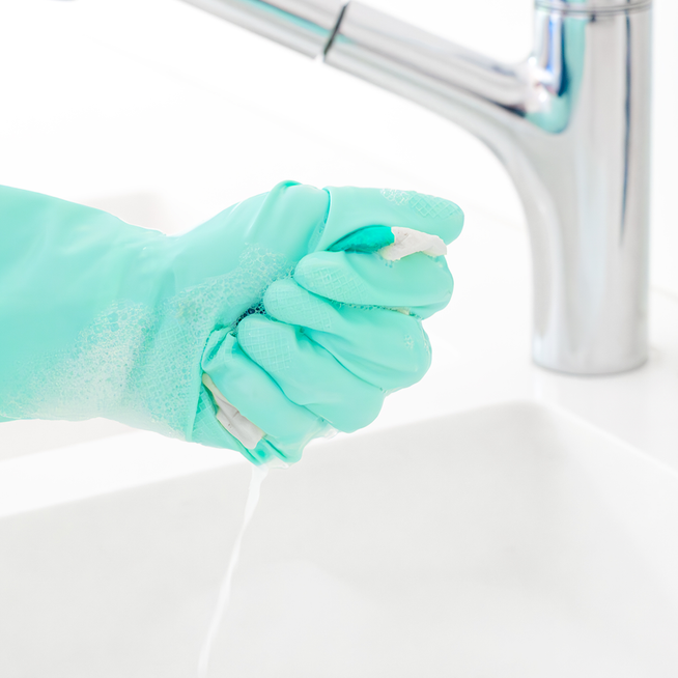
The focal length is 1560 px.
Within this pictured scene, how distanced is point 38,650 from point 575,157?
0.36 metres

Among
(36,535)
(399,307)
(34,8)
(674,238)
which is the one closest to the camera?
(399,307)

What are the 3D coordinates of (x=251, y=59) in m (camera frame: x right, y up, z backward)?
(-0.08, 0.24, -1.34)

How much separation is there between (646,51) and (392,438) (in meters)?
0.24

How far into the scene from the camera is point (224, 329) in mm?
584

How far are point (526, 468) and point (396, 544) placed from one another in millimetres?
80

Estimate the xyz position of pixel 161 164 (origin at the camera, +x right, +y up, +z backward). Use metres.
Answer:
(-0.14, 0.14, -1.22)

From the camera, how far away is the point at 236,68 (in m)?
1.36

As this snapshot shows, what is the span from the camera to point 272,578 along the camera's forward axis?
79 centimetres

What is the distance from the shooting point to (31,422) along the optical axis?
1066mm

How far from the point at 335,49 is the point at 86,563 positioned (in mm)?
275

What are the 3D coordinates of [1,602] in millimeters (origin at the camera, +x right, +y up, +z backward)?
(-154, -119, -727)

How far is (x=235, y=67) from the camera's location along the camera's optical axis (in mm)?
1362

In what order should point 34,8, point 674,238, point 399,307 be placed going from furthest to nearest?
point 34,8 > point 674,238 > point 399,307

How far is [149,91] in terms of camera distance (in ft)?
4.60

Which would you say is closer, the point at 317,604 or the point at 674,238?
the point at 317,604

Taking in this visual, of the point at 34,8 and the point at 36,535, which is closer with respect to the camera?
the point at 36,535

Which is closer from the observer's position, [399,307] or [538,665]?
[399,307]

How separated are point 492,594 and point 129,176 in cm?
51

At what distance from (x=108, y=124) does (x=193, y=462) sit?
623 mm

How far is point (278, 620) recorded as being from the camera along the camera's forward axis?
0.78 meters

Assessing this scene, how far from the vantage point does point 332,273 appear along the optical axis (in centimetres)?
56

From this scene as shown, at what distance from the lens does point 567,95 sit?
0.79 meters
